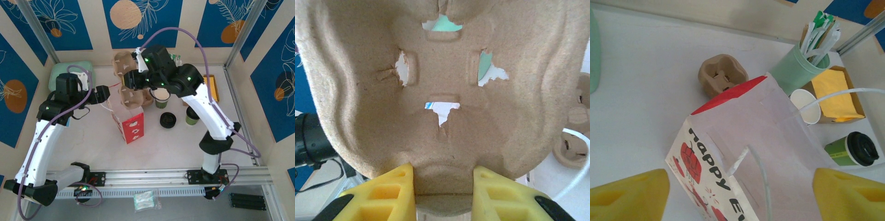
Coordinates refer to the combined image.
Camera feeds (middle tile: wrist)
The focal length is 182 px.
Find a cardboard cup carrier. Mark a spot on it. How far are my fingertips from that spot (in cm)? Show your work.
Where the fingertips would meet: pixel (444, 175), depth ≈ 9.4 cm
Cardboard cup carrier: pixel (433, 83), depth ≈ 11.2 cm
Ahead = object depth - fingertip depth = 11.2 - 9.4 = 1.8 cm
Right of the fingertips ≈ -0.6 cm
Down from the fingertips ≈ -5.1 cm
Straight-line distance = √(ahead² + right² + down²) = √(1.8² + (-0.6)² + (-5.1)²) = 5.4 cm
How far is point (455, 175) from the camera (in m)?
0.085
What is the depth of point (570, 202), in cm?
38.7
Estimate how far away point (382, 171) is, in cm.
8.8
